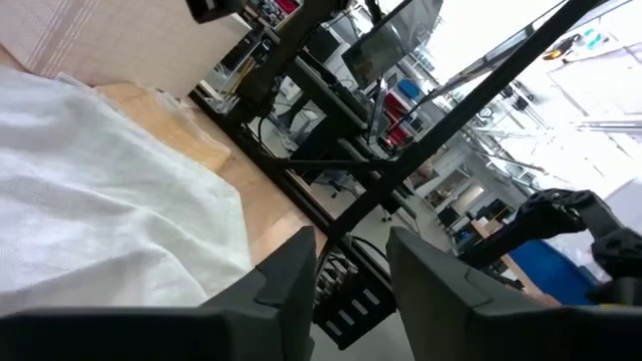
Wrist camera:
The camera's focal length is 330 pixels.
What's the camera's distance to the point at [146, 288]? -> around 32.1 centimetres
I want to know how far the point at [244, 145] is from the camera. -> around 77.7 centimetres
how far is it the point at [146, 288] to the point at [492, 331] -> around 34.6 centimetres
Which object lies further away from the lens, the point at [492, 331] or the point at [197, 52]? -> the point at [197, 52]
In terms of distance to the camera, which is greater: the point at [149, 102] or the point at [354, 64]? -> the point at [354, 64]
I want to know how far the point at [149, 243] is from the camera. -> around 36.4 centimetres
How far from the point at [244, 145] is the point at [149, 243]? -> around 44.2 centimetres
